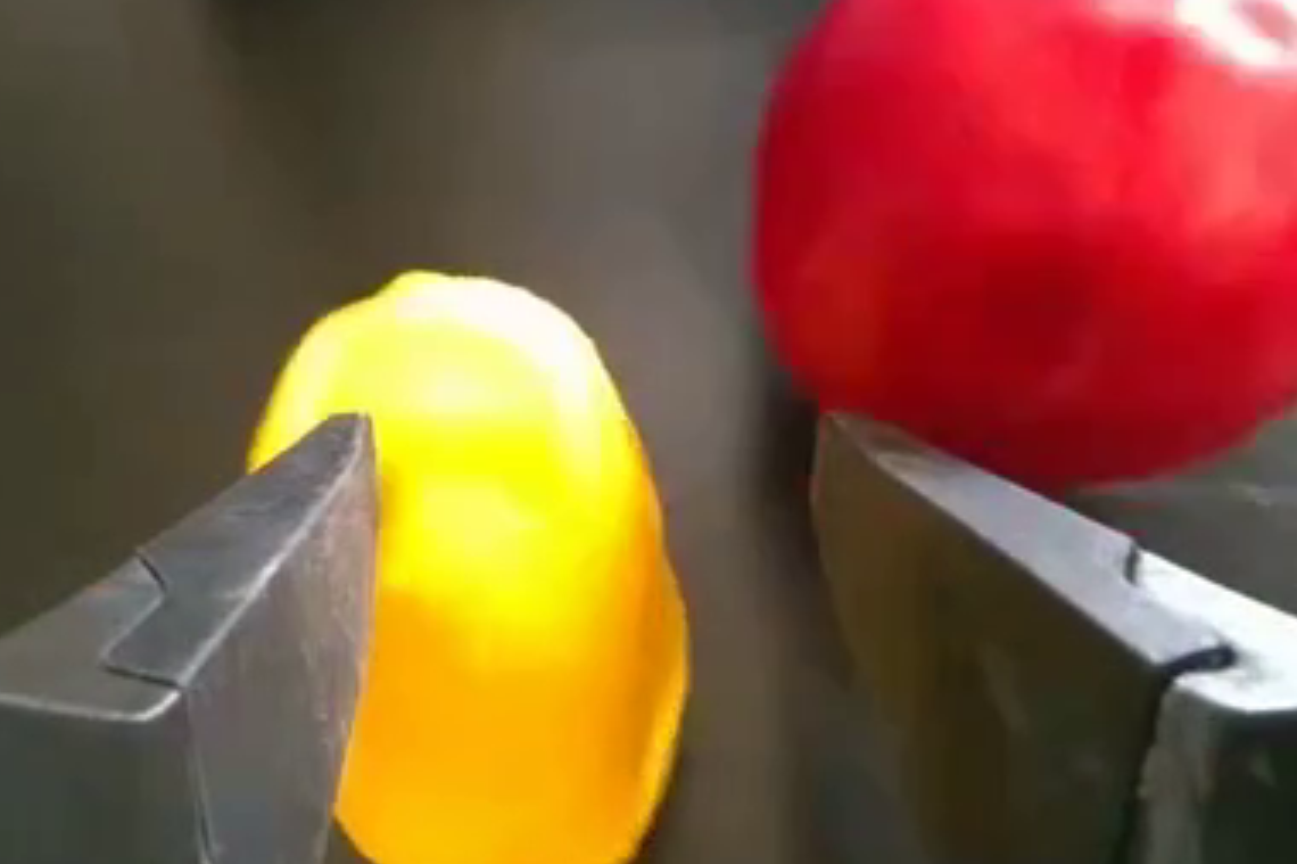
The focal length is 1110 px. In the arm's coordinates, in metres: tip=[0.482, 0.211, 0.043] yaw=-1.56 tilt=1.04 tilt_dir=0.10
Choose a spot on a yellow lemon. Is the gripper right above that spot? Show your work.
Yellow lemon: pixel (486, 572)
Spot straight below the gripper: (621, 482)
Gap right in the image: about -0.013 m
Gap up in the image: about -0.010 m
Image right, in the arm's axes = (cos(yaw), sin(yaw)) = (cos(-1.56), sin(-1.56)) = (0.011, -1.000)
Image up, in the arm's axes = (-sin(yaw), cos(yaw)) = (1.000, 0.011)
Move = gap right * image right + gap up * image up = -0.013 * (0.011, -1.000) + (-0.010) * (1.000, 0.011) = (-0.010, 0.013) m
Goal = tip + move = (0.482, 0.211) + (-0.010, 0.013) = (0.472, 0.224) m
Distance to move = sqrt((-0.010)^2 + 0.013^2) = 0.016 m
Lined up (within 0.02 m)? 0.016 < 0.02, so yes
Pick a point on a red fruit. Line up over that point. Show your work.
Red fruit: pixel (1066, 196)
Spot straight below the gripper: (621, 482)
Gap right in the image: about 0.043 m
Gap up in the image: about 0.015 m
Image right, in the arm's axes = (cos(yaw), sin(yaw)) = (cos(-1.56), sin(-1.56)) = (0.011, -1.000)
Image up, in the arm's axes = (-sin(yaw), cos(yaw)) = (1.000, 0.011)
Move = gap right * image right + gap up * image up = 0.043 * (0.011, -1.000) + 0.015 * (1.000, 0.011) = (0.015, -0.043) m
Goal = tip + move = (0.482, 0.211) + (0.015, -0.043) = (0.497, 0.168) m
Distance to move = sqrt(0.015^2 + (-0.043)^2) = 0.046 m
Lined up to begin with (within 0.02 m)? 0.046 >= 0.02, so no
